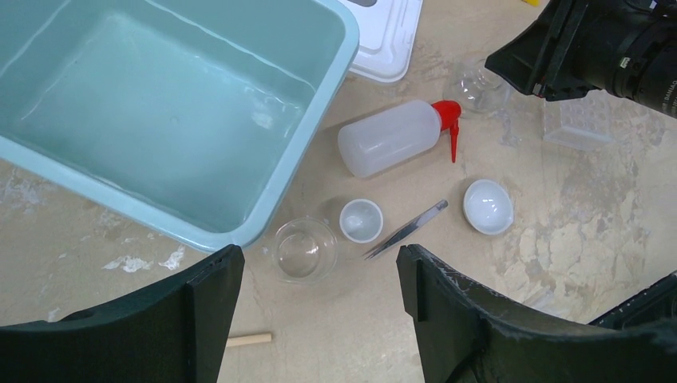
Q1. Would you be wrong to say the tiny white bowl near <487, 203> is in neither the centre nor the left of the picture?
A1. no

Q2. Suppose someone pokes the red cap near <447, 108> so it slides left in the picture; does it go away from the centre or toward the centre of the frame?
A2. toward the centre

